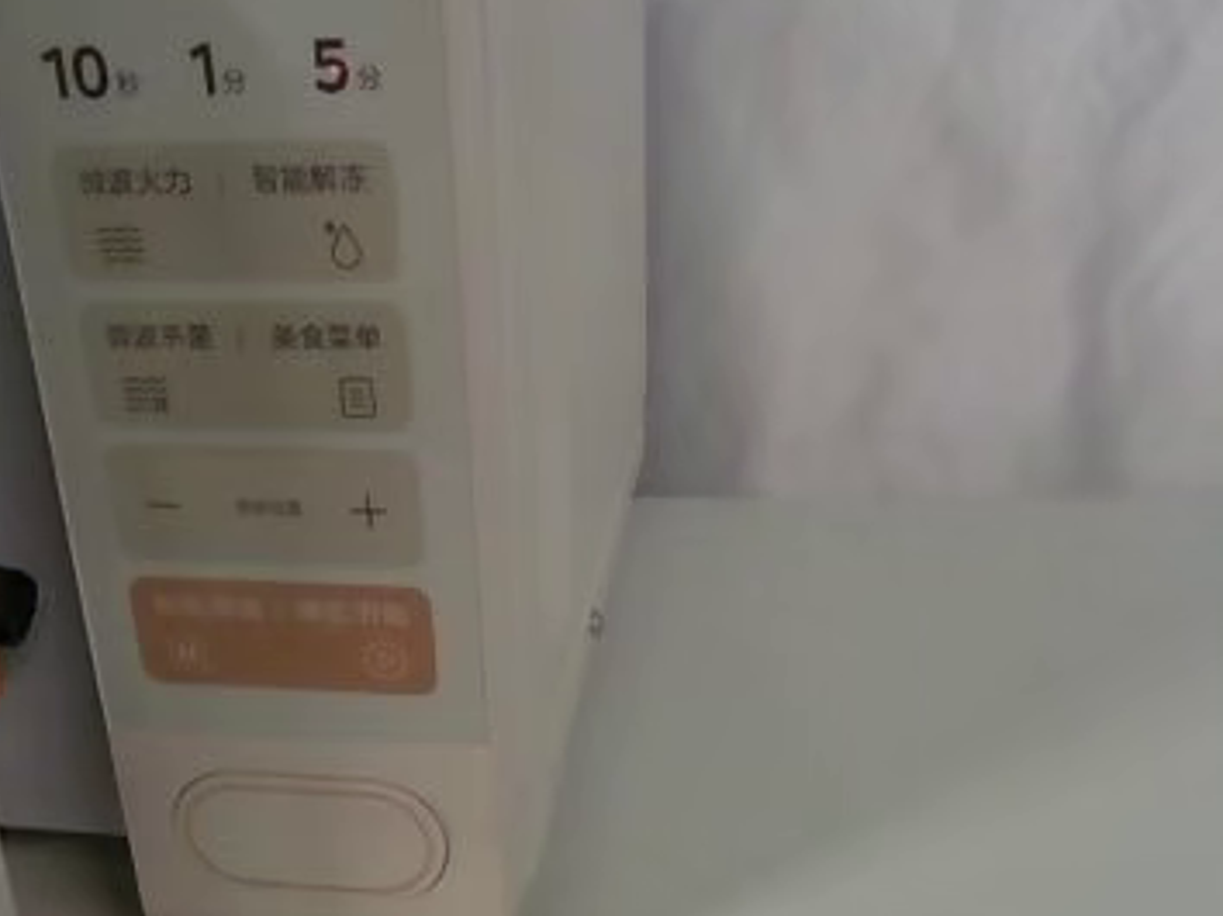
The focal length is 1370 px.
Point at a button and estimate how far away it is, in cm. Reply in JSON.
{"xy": [319, 831], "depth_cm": 27.5}
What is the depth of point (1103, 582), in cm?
45.5
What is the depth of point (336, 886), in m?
0.281
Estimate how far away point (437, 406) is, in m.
0.233
